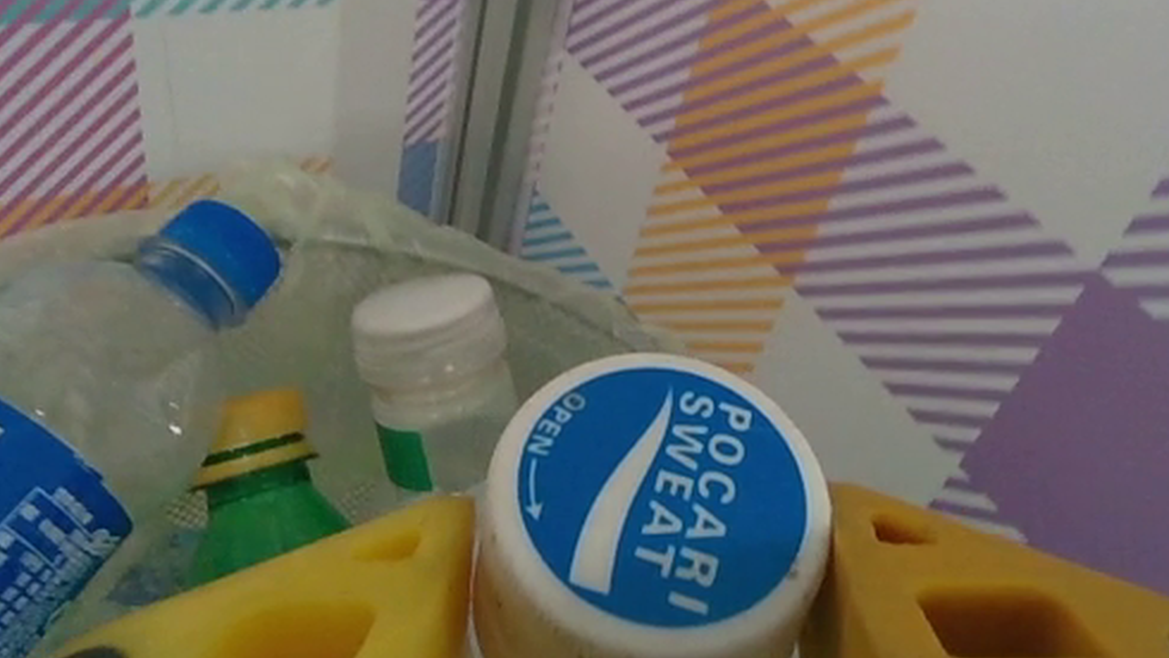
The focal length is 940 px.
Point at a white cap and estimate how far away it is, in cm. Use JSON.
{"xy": [654, 511], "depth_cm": 7.9}
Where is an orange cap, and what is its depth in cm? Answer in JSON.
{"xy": [263, 423], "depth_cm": 24.1}
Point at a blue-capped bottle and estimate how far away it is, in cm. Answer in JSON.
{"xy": [46, 435], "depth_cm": 18.5}
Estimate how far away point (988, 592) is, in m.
0.070
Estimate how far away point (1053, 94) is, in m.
0.255
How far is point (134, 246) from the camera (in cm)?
24.7
